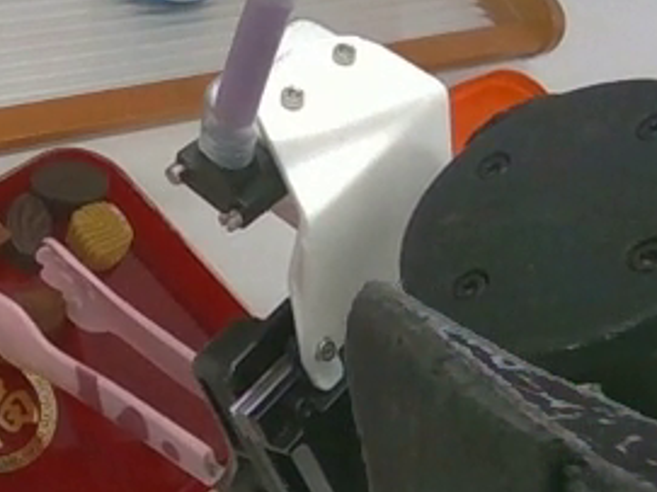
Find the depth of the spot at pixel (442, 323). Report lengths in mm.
I'd say 128 mm.
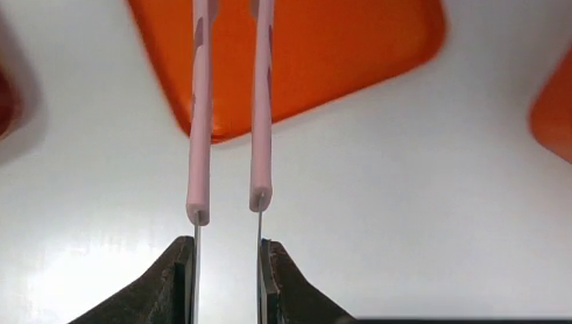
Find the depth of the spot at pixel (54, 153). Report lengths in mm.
I'd say 343 mm.
